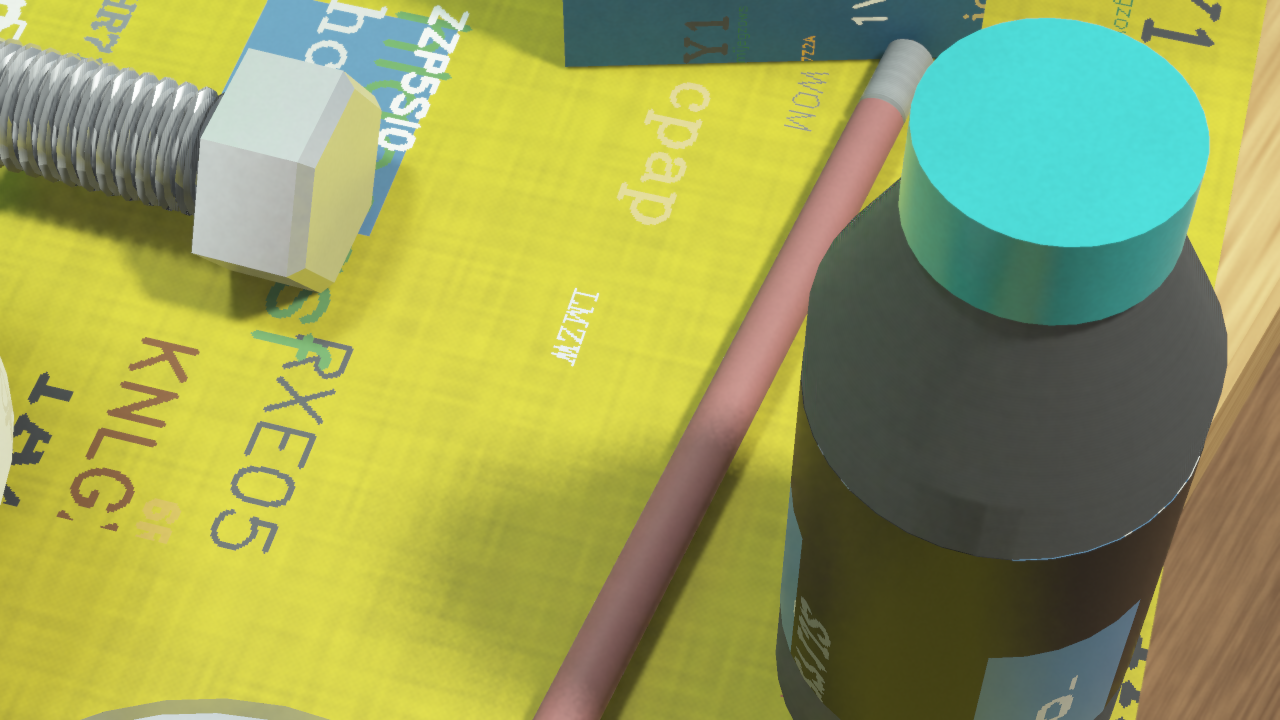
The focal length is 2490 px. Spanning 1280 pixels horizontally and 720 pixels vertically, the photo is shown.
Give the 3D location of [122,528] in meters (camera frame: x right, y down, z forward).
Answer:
(-0.074, 0.024, 0.353)

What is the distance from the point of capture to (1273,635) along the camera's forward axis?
105.1 cm

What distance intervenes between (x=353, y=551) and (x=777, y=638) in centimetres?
6.2

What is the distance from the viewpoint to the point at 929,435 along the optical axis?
263 mm

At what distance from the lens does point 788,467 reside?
35.9cm

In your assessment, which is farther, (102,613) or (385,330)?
(385,330)

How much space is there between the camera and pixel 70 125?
1.208ft

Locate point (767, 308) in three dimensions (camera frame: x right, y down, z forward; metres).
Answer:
(0.019, -0.008, 0.366)

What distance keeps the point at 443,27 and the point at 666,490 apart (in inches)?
3.98

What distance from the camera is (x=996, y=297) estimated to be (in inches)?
9.84

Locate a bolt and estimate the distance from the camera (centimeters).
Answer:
(206, 151), 35.5 centimeters

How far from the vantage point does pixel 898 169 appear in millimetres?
391

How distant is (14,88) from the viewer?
371 mm

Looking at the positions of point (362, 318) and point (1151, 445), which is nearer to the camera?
point (1151, 445)

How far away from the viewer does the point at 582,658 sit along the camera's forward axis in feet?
1.09

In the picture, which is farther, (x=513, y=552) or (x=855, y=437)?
(x=513, y=552)

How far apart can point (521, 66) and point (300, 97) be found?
0.179 feet

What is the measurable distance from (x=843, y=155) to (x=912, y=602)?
0.11m
